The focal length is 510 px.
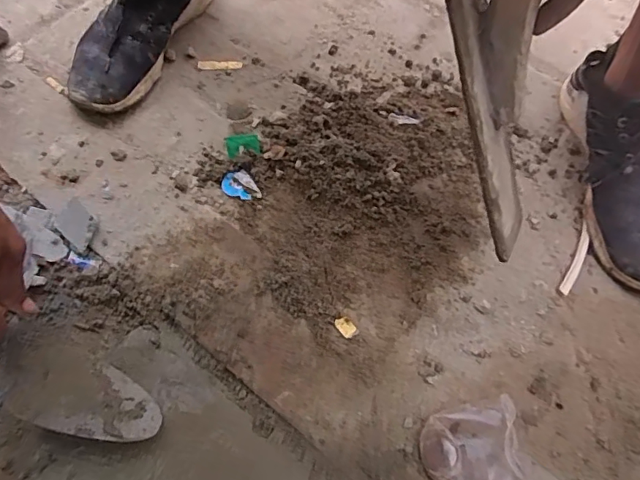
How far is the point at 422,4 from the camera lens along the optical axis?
0.74m

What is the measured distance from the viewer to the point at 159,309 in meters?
0.52

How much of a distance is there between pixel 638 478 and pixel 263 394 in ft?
1.13

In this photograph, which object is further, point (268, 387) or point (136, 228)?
point (136, 228)

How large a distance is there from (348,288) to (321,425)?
14.0cm

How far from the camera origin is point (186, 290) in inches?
20.94

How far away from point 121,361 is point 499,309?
0.39m

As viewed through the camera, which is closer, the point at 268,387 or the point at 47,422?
the point at 47,422

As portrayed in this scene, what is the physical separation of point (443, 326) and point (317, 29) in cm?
43.6

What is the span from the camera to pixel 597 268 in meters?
0.58

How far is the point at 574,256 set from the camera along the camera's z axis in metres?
0.59

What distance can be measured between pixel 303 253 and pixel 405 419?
19.3 cm

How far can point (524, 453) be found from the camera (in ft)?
1.62

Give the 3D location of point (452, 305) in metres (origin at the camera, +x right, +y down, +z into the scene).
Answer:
(0.136, 0.068, 0.554)

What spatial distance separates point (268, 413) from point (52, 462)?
193mm

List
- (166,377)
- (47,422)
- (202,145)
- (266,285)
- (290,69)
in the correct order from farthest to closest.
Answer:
(290,69)
(202,145)
(266,285)
(166,377)
(47,422)

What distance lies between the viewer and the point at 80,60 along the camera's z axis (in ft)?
1.99

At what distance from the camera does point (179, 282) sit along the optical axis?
0.54 m

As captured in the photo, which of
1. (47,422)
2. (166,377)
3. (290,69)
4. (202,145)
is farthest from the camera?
(290,69)

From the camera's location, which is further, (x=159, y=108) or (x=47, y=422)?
(x=159, y=108)

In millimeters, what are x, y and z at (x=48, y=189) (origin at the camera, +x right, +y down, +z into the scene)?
(-319, -59, 564)

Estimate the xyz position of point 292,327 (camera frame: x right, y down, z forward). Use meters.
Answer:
(-0.029, 0.090, 0.526)

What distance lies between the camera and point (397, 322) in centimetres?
54.2
